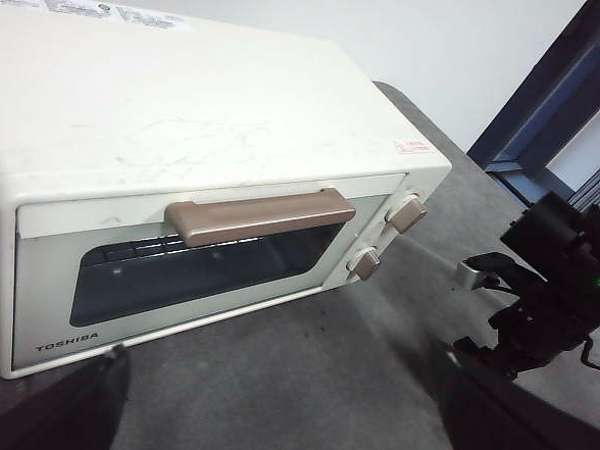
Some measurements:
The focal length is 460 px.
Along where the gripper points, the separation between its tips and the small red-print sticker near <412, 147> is 298 millimetres.
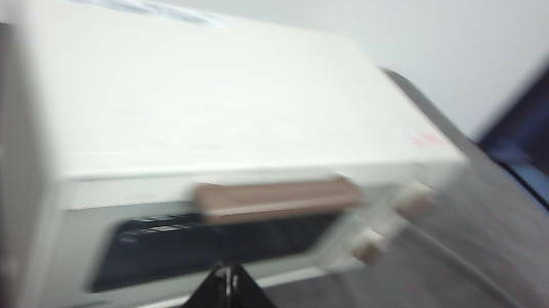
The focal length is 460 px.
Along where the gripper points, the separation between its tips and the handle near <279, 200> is 169 millimetres.
